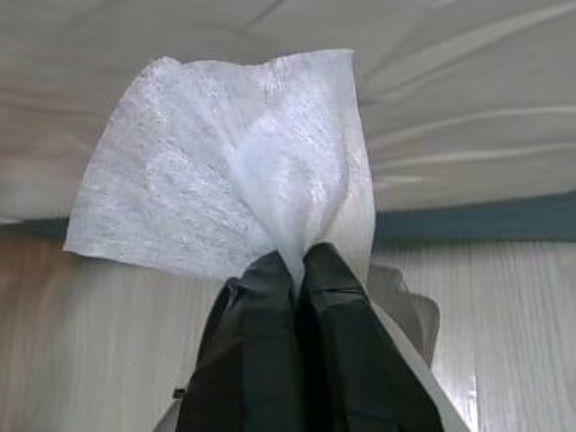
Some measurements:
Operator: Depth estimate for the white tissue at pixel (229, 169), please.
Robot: 112 millimetres.
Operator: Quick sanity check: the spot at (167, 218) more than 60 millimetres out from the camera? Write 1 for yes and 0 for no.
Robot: 1
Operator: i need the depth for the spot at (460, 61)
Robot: 252 millimetres.
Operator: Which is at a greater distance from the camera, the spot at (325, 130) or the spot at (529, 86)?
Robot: The spot at (529, 86).
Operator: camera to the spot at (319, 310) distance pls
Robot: 79 millimetres.
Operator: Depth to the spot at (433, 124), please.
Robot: 297 millimetres.
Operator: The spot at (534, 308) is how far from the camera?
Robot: 543 millimetres.
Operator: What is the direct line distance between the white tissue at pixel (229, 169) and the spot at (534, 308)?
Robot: 491 millimetres.
